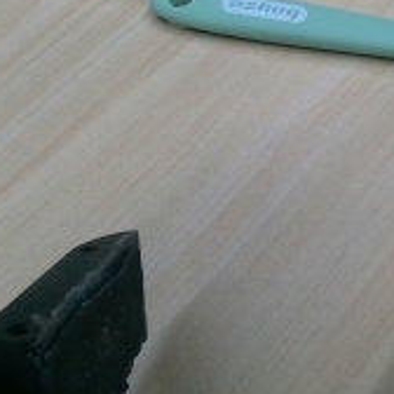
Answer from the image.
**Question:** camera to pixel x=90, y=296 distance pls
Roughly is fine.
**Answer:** About 8 centimeters.

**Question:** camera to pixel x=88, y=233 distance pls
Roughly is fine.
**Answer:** About 13 centimeters.

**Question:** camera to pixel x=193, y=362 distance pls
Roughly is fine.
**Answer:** About 11 centimeters.

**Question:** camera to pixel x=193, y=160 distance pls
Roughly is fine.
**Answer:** About 13 centimeters.

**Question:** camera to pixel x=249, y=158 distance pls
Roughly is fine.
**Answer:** About 13 centimeters.

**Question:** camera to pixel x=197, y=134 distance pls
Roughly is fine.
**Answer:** About 14 centimeters.

